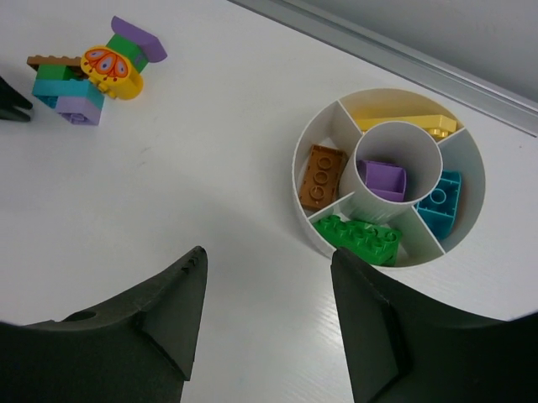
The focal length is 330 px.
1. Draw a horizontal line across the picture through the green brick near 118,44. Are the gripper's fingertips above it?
No.
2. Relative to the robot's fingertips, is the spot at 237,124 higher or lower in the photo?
Higher.
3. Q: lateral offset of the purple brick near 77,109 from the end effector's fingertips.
8.1 in left.
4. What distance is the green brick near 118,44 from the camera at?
14.3 in.
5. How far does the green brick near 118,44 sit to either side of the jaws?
6.6 in left.
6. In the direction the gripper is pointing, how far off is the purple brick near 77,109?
9.1 in.
